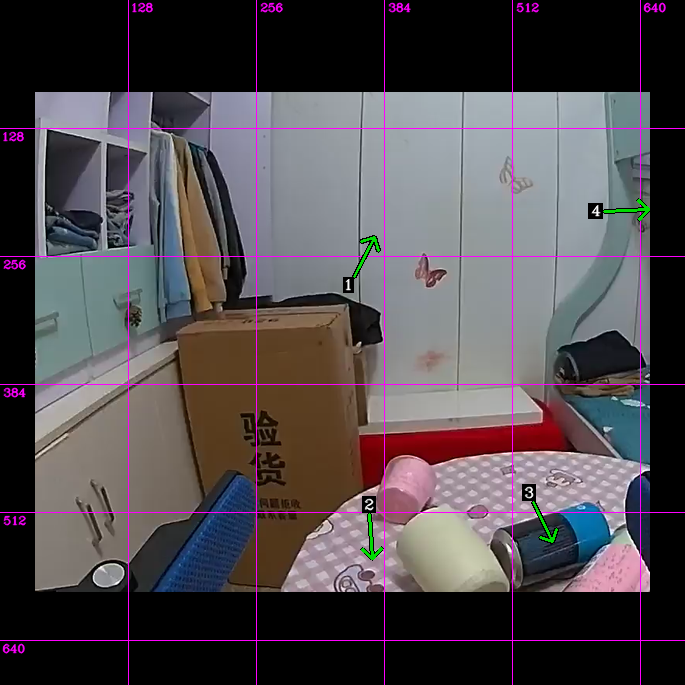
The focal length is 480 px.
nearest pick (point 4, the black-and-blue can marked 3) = black-and-blue can marked 3
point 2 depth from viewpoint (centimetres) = 50
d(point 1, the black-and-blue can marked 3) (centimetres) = 157
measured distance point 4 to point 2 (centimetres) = 190
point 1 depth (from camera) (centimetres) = 184
